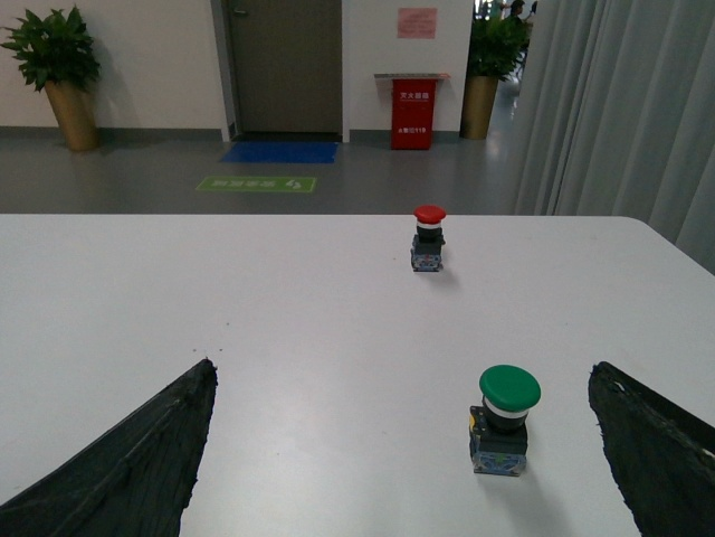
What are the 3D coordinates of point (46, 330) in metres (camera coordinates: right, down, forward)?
(-0.314, 0.057, 0.443)

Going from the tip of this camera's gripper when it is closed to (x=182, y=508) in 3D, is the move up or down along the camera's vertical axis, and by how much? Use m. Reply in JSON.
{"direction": "down", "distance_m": 0.023}

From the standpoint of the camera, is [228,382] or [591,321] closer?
[228,382]

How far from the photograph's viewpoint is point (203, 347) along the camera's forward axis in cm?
42.2

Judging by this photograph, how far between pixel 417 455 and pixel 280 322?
0.199 m

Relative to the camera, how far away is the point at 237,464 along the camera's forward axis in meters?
0.311

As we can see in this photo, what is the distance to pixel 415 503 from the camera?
0.946 feet

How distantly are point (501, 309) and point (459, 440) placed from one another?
0.618ft

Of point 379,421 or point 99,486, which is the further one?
point 379,421

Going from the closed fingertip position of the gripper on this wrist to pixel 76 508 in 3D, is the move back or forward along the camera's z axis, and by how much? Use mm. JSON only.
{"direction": "back", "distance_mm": 42}

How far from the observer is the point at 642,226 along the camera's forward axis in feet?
2.234

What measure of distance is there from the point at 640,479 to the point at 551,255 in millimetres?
545

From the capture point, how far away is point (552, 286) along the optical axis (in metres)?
0.521

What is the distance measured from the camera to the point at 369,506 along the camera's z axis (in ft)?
0.941

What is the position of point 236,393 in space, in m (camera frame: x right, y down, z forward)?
(-0.102, 0.099, 0.371)

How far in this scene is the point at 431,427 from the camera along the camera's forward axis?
341 millimetres

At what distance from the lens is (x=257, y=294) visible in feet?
1.639

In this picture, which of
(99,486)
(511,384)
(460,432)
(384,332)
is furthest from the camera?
(384,332)

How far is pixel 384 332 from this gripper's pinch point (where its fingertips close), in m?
0.344

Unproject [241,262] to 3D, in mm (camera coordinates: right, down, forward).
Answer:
(-147, -15, 561)

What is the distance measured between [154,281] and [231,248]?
106mm

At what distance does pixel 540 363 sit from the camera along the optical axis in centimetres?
40.9

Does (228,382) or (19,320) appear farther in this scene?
(19,320)

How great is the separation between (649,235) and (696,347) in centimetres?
27.1

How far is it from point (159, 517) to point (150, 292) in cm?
47.3

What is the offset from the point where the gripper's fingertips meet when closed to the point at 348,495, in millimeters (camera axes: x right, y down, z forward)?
(-15, 124, 193)

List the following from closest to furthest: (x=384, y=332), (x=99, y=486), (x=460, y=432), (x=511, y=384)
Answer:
(x=99, y=486) < (x=511, y=384) < (x=460, y=432) < (x=384, y=332)
